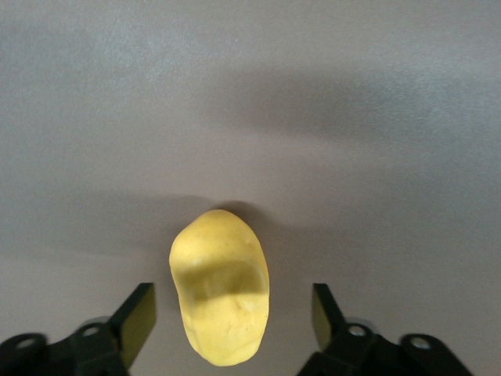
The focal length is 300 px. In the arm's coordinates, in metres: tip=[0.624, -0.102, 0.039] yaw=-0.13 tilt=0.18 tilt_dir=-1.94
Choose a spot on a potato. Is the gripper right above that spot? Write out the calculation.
Potato: at (221, 285)
Where the gripper would land: (233, 306)
Error right in the image ≈ -0.004 m
Error up in the image ≈ 0.020 m
Image right, in the arm's axes = (cos(yaw), sin(yaw)) = (cos(-0.13), sin(-0.13)) = (0.992, -0.130)
Image up, in the arm's axes = (-sin(yaw), cos(yaw)) = (0.130, 0.992)
Move = error right × image right + error up × image up = -0.004 × (0.992, -0.130) + 0.020 × (0.130, 0.992) = (-0.001, 0.020) m
New position = tip + move = (0.624, -0.102) + (-0.001, 0.020) = (0.623, -0.082) m
Length of the move = √((-0.001)² + 0.020²) = 0.02002 m
Lined up (within 0.02 m)? 0.02002 ≥ 0.02, so no
